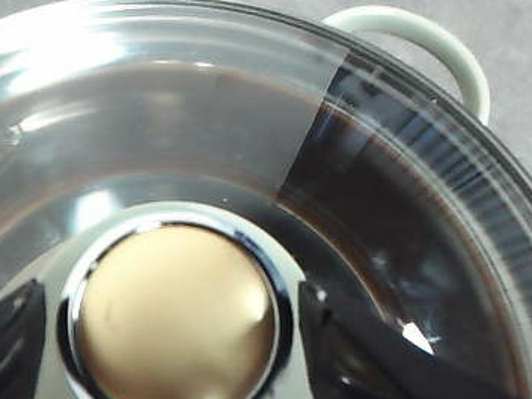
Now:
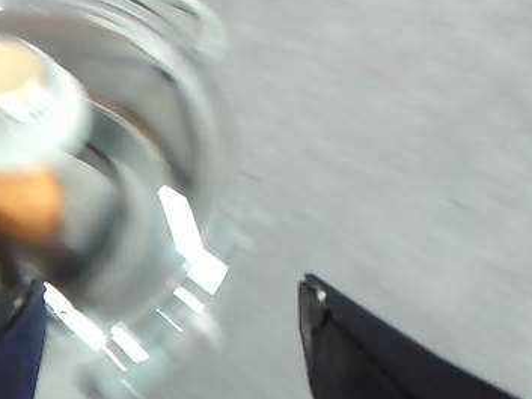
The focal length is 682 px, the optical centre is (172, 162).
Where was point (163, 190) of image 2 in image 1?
hidden
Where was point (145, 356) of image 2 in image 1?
out of view
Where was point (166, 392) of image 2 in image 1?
out of view
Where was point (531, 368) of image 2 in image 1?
out of view
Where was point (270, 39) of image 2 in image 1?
[477, 46]
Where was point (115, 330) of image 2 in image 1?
out of view
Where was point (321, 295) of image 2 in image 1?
on the gripper
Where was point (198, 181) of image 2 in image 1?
out of view
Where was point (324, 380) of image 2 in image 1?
on the gripper
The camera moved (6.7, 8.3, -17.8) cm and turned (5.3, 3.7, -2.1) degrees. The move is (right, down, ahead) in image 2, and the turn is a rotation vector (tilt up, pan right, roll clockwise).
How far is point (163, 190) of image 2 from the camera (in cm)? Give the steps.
In image 1: hidden, so can't triangulate
Estimated depth ≈ 45.5 cm
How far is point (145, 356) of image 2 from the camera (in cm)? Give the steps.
In image 1: out of view, so can't triangulate
Estimated depth ≈ 34.9 cm
